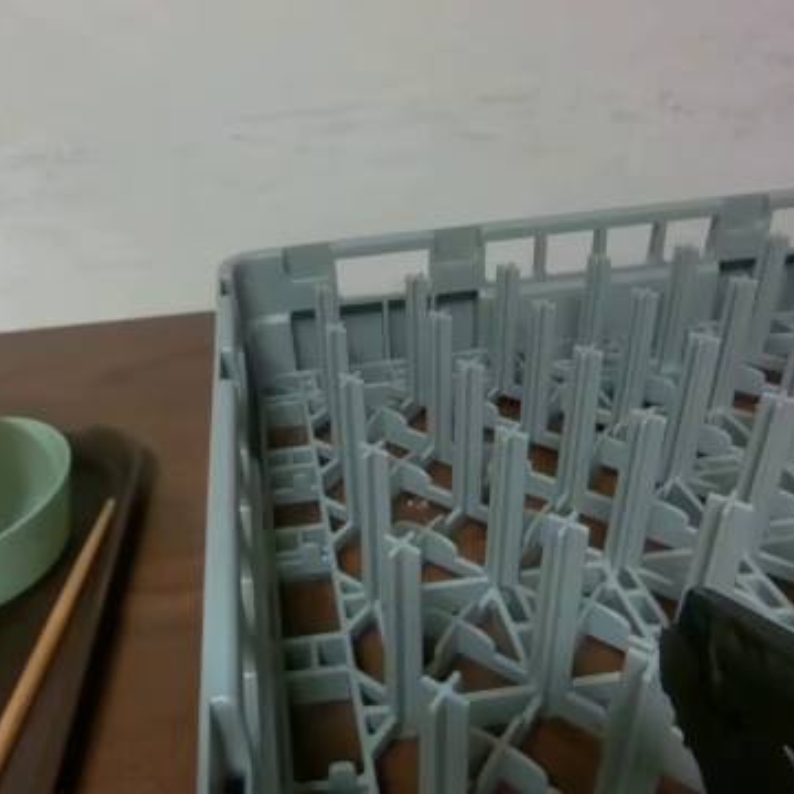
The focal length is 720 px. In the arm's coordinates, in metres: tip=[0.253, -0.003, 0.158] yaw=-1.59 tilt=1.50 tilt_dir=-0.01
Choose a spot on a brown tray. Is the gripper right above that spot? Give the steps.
Brown tray: pixel (113, 464)
Where the gripper would land: below the picture
Offset right in the picture ≈ -0.135 m
Offset up in the picture ≈ 0.287 m
Picture right, in the arm's axes = (cos(yaw), sin(yaw)) = (cos(-1.59), sin(-1.59)) = (-0.019, -1.000)
Picture up, in the arm's axes = (-sin(yaw), cos(yaw)) = (1.000, -0.019)
Move = offset right × picture right + offset up × picture up = -0.135 × (-0.019, -1.000) + 0.287 × (1.000, -0.019) = (0.290, 0.130) m
New position = tip + move = (0.253, -0.003) + (0.290, 0.130) = (0.543, 0.127) m
Length of the move = √(0.290² + 0.130²) = 0.318 m
Lined up (within 0.02 m)? 0.318 ≥ 0.02, so no
